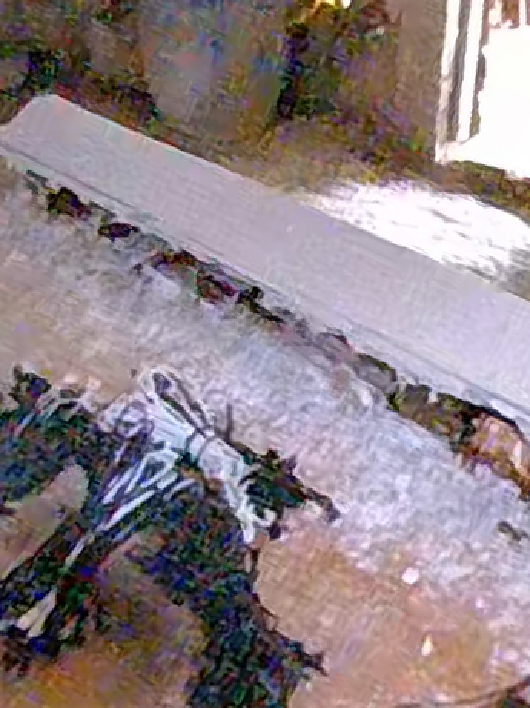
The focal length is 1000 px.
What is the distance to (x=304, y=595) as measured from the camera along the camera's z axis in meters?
0.564

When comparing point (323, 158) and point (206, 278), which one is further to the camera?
point (323, 158)

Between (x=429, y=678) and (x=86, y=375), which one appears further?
(x=86, y=375)

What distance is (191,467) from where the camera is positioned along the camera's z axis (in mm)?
586

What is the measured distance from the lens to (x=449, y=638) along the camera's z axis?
550mm

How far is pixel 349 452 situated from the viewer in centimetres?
67.6

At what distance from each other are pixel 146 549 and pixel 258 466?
0.084 meters

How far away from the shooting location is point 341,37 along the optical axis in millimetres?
2785

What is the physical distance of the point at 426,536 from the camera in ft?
2.021

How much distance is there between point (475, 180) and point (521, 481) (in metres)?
2.223

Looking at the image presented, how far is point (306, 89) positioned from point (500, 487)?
2.318 meters

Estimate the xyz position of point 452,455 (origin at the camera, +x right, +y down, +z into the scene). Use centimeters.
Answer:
(12.4, 6.6, 66.5)

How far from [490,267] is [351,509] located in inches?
76.45

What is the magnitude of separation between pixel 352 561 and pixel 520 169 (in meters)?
2.355

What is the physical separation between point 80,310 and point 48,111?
0.843 feet

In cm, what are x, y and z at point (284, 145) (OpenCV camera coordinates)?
(5.7, -59.5, 280.4)

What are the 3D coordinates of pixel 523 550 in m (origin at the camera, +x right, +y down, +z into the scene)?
(0.155, 0.117, 0.603)

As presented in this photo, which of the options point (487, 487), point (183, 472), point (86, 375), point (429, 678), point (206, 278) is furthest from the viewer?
point (206, 278)

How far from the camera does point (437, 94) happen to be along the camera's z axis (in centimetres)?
271.4

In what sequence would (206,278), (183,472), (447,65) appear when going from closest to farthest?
(183,472) < (206,278) < (447,65)

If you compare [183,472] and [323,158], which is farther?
[323,158]

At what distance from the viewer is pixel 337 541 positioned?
605 mm

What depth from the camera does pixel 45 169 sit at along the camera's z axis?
952mm
